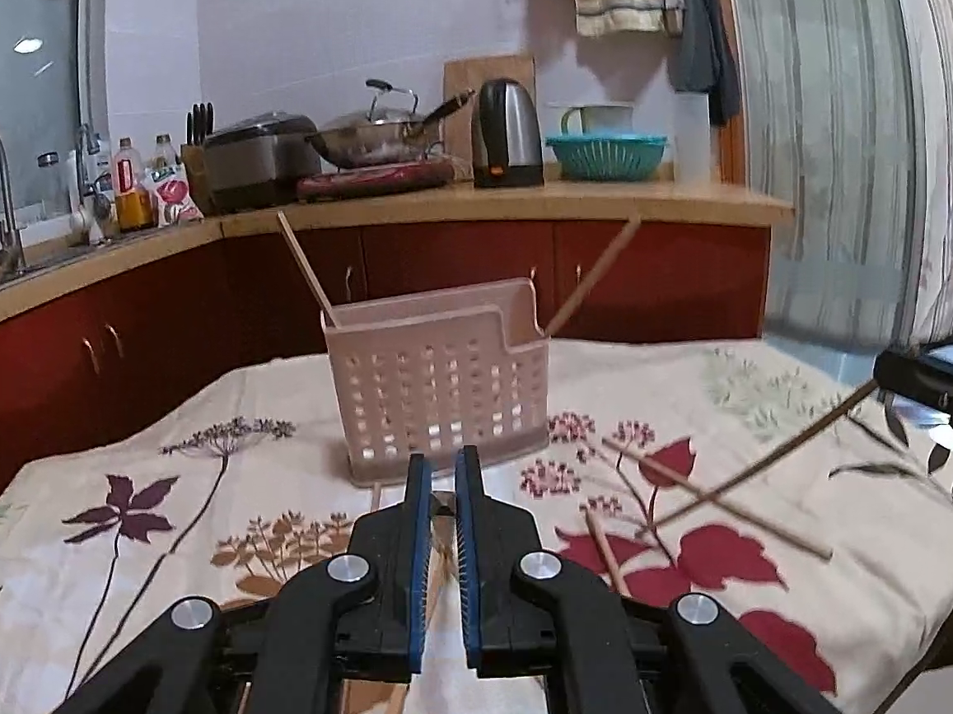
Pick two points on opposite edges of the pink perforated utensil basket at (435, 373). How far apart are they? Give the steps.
Real size ≈ 17.9 cm
Edge pixels: (338, 399), (547, 359)
Size in pixels = √((547 − 338)² + (399 − 359)²) = 213 px
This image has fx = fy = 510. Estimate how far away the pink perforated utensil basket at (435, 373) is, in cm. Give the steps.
Depth = focal length × real size / size in pixels = 510 × 17.9 / 213 = 42.9 cm
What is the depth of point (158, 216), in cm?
115.7
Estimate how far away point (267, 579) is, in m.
0.321
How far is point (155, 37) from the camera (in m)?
1.300
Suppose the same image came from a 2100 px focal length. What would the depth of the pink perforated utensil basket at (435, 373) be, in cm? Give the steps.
Depth = focal length × real size / size in pixels = 2100 × 17.9 / 213 = 176.5 cm
